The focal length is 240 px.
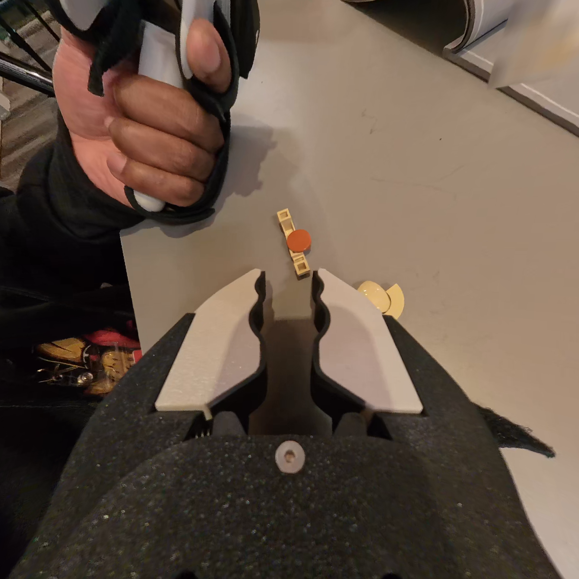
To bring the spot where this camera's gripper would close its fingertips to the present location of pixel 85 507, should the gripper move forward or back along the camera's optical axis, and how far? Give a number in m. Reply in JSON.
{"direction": "back", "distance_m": 0.099}

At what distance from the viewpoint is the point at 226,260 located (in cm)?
18.1

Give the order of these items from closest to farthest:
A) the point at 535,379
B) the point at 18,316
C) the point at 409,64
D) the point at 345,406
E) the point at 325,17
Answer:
the point at 345,406, the point at 535,379, the point at 18,316, the point at 409,64, the point at 325,17

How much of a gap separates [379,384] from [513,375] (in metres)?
0.102

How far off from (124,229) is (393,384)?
0.233 m

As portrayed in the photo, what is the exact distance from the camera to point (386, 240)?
158 mm

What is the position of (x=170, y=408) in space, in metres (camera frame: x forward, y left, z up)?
(0.062, 0.030, -0.030)

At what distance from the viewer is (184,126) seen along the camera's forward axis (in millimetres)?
132

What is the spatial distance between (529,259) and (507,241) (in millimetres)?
14

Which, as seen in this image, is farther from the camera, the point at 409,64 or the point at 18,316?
the point at 409,64

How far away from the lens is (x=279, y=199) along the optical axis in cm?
18.7

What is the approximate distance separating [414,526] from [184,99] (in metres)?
0.181

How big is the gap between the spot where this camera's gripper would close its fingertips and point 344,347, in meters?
0.072

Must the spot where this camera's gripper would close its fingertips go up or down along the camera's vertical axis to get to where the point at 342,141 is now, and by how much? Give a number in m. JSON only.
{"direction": "up", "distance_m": 0.106}

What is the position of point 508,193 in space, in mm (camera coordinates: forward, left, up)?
(149, -134, 59)

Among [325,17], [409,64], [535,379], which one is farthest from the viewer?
[325,17]

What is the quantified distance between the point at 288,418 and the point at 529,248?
0.546 feet

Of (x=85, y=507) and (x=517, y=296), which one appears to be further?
(x=517, y=296)

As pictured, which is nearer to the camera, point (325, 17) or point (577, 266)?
point (577, 266)

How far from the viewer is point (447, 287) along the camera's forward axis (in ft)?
0.461

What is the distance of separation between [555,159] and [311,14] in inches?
10.49

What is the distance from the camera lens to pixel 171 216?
17.5 cm

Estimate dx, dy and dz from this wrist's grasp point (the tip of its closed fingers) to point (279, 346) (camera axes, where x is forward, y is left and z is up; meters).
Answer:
(0.008, 0.006, -0.045)

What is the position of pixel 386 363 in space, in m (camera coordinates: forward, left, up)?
(0.075, -0.030, -0.023)

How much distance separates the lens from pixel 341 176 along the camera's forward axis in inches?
7.11

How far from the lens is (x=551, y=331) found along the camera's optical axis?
0.403ft

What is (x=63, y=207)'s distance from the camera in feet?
0.603
